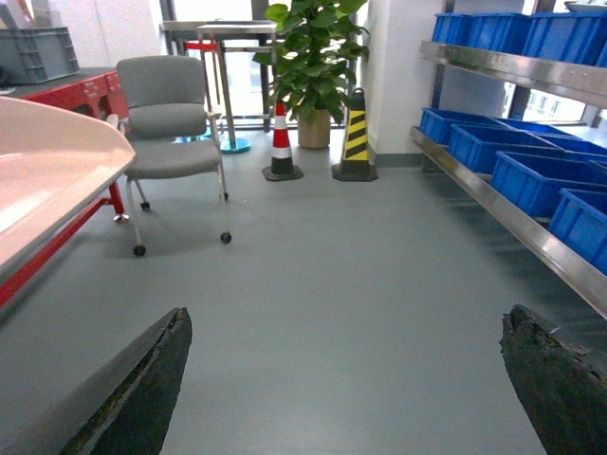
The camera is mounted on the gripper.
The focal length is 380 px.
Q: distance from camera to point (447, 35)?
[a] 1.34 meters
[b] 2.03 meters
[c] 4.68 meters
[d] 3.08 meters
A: [b] 2.03 meters
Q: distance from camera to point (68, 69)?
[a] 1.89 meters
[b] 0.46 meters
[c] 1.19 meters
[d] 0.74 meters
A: [a] 1.89 meters
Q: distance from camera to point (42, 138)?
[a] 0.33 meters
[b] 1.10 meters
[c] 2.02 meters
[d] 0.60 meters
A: [a] 0.33 meters
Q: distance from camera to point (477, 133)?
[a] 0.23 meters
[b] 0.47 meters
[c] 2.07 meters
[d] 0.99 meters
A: [c] 2.07 meters
